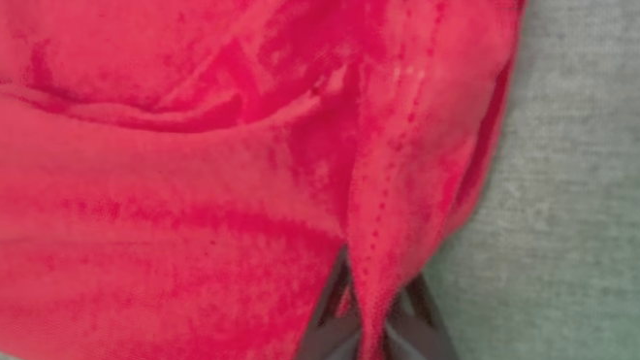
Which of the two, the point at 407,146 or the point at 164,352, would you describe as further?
the point at 164,352

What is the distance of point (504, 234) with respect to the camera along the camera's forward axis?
0.086m

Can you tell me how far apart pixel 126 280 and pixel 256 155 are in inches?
1.95

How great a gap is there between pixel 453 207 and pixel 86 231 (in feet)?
0.288

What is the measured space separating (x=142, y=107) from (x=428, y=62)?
0.229 feet

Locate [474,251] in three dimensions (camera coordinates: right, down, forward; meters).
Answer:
(0.030, 0.014, 0.088)

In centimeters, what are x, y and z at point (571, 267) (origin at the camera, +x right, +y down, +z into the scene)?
(4.6, 1.6, 8.1)

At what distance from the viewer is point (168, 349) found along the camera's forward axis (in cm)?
11.2

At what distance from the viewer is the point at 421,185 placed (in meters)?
0.081

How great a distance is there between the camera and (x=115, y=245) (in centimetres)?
11.8

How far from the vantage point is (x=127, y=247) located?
0.384 feet

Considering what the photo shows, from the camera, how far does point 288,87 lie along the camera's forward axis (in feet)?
0.320

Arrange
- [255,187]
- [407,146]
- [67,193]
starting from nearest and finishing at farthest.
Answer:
[407,146] < [255,187] < [67,193]

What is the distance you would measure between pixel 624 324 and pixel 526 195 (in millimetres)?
29

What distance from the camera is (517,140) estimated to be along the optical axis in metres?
0.085

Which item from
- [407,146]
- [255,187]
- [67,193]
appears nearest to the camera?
[407,146]

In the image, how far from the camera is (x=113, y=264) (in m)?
0.119

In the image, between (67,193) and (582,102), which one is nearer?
(582,102)

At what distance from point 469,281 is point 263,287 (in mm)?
44

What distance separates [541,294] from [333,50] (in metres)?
0.061

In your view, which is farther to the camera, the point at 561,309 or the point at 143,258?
the point at 143,258

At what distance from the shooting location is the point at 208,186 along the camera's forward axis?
0.105 meters

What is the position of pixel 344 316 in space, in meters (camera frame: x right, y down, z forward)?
(0.004, 0.024, 0.082)
